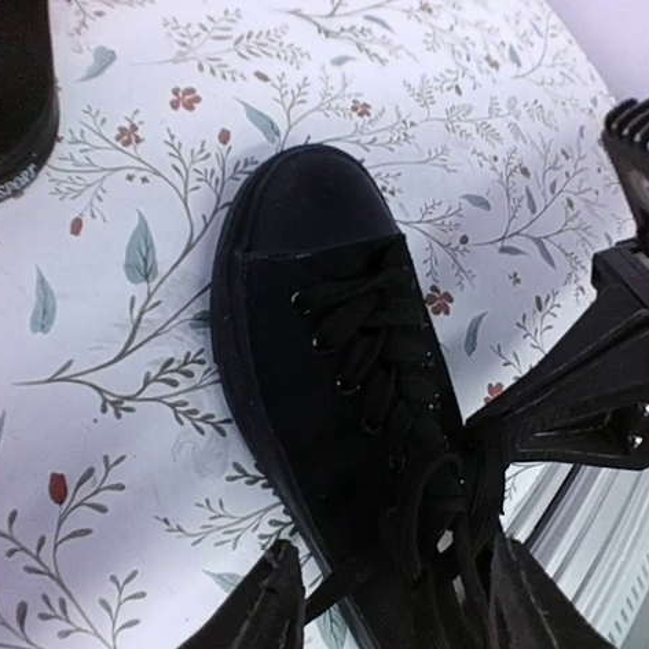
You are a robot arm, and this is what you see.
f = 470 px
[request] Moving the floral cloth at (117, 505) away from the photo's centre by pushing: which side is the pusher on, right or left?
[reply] right
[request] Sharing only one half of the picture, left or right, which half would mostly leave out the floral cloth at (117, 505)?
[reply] right
